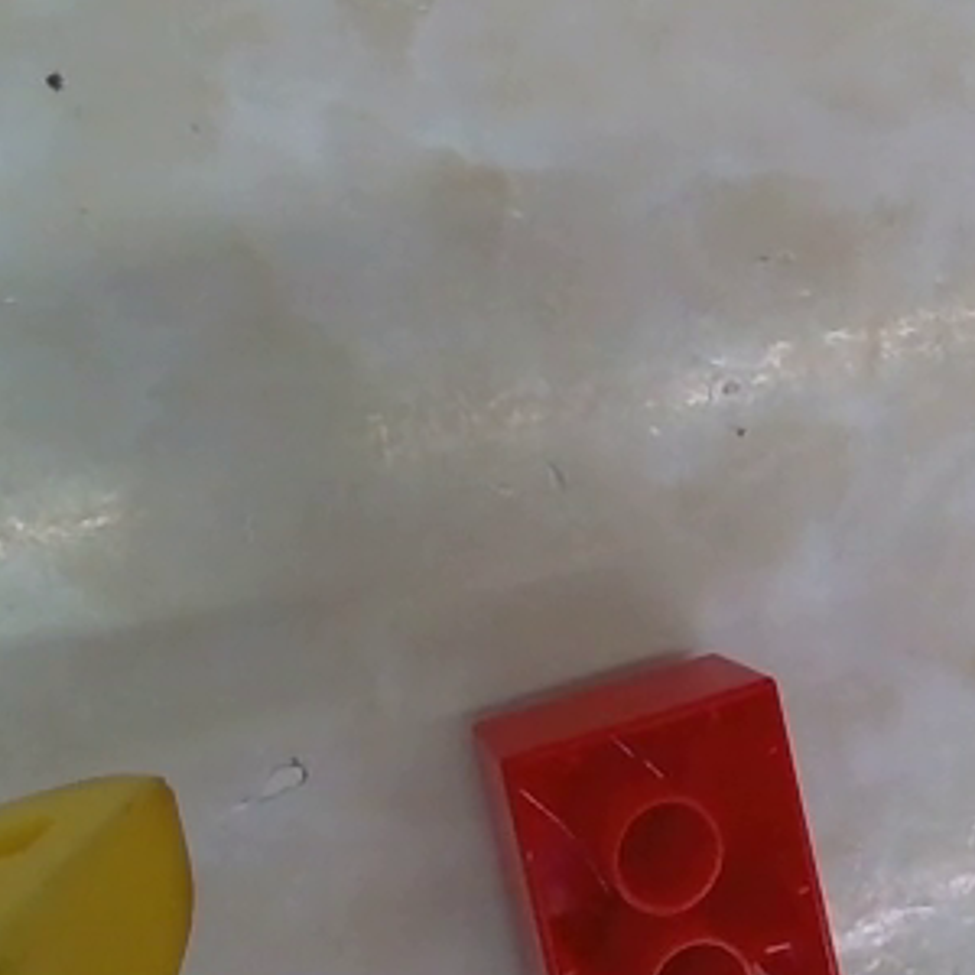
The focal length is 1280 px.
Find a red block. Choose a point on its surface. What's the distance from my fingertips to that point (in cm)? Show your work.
Where the fingertips would meet: pixel (636, 851), depth ≈ 9.4 cm
Red block: pixel (641, 794), depth ≈ 13.7 cm
Forward = object depth − fingertip depth = 13.7 − 9.4 = 4.3 cm
Right of the fingertips ≈ 0.1 cm
Down from the fingertips ≈ 1.0 cm
Straight-line distance = √(forward² + right² + down²) = √(4.3² + 0.1² + 1.0²) = 4.4 cm
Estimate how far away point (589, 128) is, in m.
0.162
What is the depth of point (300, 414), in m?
0.150
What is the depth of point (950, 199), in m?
0.176
